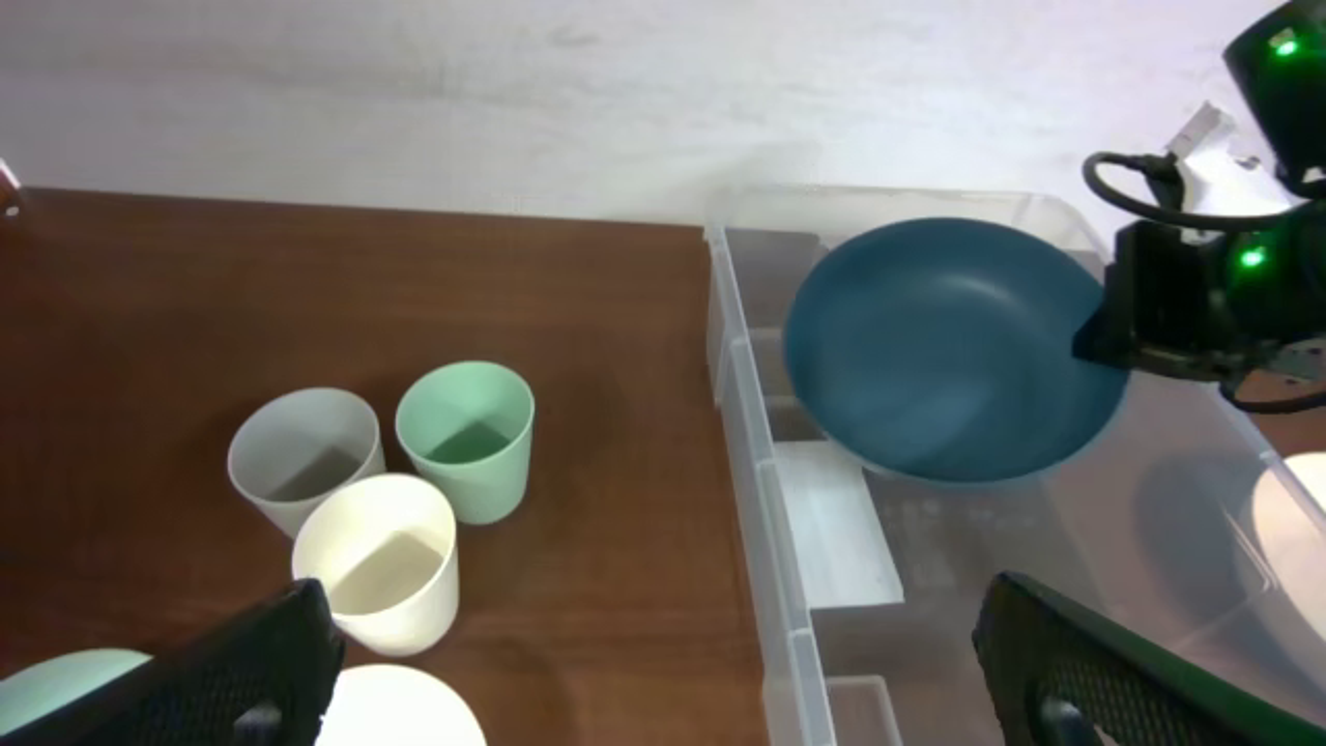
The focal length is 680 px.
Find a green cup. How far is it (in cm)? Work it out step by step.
Position in the image: (467, 405)
Endpoints: (465, 363), (465, 521)
Span in pixels = 521 − 363 = 158 px
Physical span ≈ 9.5 cm
Distance = focal length × physical span ÷ span in pixels = 680 × 9.5 ÷ 158 = 40.9 cm
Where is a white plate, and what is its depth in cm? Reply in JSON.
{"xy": [394, 707], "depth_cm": 32.4}
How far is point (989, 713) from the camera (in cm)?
37.6
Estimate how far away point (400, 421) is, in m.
0.377
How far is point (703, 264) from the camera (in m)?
0.623
